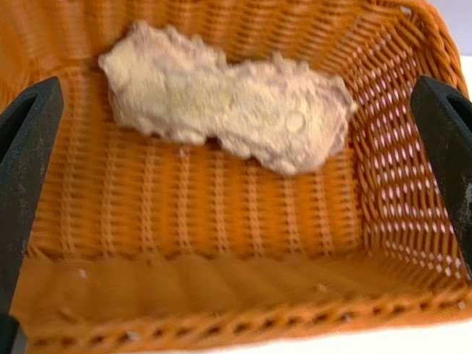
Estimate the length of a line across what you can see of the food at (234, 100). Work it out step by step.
Actual size: about 15.5 cm
Edges: (98, 62), (346, 132)
Size in pixels = sqrt((346 - 98)^2 + (132 - 62)^2) = 258 px
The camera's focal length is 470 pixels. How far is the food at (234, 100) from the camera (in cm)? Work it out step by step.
Distance = focal length * actual size / size in pixels = 470 * 15.5 / 258 = 28.2 cm
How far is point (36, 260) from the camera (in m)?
0.264
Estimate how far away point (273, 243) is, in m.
0.300
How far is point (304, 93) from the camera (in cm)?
27.8
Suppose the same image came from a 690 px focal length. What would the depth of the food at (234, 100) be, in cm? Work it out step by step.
Distance = focal length * actual size / size in pixels = 690 * 15.5 / 258 = 41.5 cm
